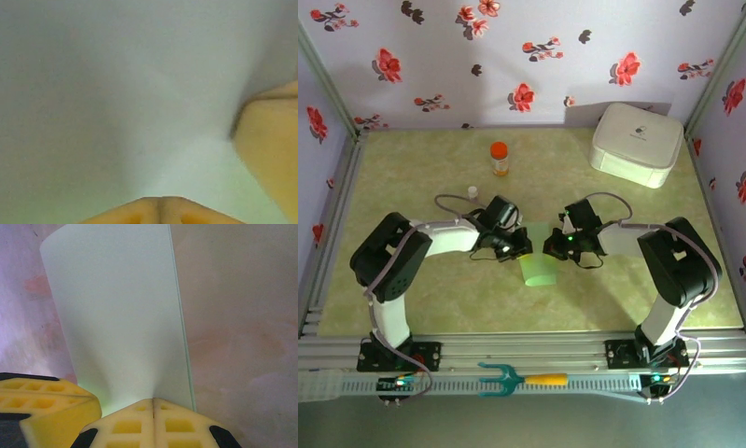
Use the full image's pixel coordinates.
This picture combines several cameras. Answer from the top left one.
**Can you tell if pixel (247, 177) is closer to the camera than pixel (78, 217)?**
No.

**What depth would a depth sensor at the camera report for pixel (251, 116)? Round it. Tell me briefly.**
Somewhere near 12 centimeters.

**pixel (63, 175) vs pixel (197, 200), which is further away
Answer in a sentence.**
I think pixel (197, 200).

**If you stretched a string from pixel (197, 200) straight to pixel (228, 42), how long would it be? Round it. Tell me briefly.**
Close to 5 centimeters.

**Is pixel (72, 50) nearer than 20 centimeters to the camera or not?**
Yes.

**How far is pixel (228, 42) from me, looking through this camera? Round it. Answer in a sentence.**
Pixel (228, 42) sits about 11 centimeters away.

